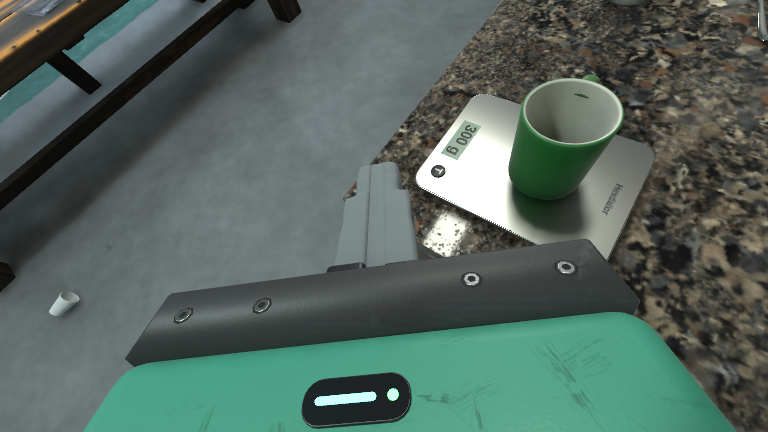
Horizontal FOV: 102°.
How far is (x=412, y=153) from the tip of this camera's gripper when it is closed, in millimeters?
272

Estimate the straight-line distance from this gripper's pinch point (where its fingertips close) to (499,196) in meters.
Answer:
0.230

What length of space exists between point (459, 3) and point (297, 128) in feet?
4.371

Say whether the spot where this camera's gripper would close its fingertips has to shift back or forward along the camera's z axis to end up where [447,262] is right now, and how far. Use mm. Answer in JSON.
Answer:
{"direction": "back", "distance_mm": 87}

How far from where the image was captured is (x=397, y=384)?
54 millimetres

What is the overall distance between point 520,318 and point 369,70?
2.048 meters

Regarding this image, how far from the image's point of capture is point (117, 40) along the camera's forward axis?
270.7cm

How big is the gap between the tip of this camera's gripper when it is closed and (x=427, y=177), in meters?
0.226

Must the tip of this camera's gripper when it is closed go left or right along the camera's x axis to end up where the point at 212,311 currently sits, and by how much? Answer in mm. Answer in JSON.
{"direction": "left", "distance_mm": 41}

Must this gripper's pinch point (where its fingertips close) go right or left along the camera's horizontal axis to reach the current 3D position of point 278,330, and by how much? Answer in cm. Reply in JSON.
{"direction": "left", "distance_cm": 2.2}

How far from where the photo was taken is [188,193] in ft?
5.677

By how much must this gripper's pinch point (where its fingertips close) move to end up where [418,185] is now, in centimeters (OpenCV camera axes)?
(4.3, -1.8, 21.6)

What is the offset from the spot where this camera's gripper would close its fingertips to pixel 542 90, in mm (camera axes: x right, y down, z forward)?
(150, -99, 129)

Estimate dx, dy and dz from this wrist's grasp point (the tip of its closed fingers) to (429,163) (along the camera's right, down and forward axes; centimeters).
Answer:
(5.8, -4.7, 22.7)

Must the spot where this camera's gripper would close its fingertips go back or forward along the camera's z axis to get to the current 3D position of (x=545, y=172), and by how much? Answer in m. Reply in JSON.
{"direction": "forward", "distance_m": 0.132}

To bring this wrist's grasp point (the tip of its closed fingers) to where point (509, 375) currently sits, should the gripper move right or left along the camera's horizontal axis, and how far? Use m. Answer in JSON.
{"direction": "right", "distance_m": 0.023}

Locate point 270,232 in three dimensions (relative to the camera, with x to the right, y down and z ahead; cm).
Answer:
(-54.8, 8.0, 151.0)

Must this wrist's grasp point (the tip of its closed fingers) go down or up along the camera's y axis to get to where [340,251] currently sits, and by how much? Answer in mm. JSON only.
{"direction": "down", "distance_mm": 31}

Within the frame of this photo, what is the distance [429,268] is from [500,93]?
438 millimetres

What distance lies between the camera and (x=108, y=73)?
2.485m
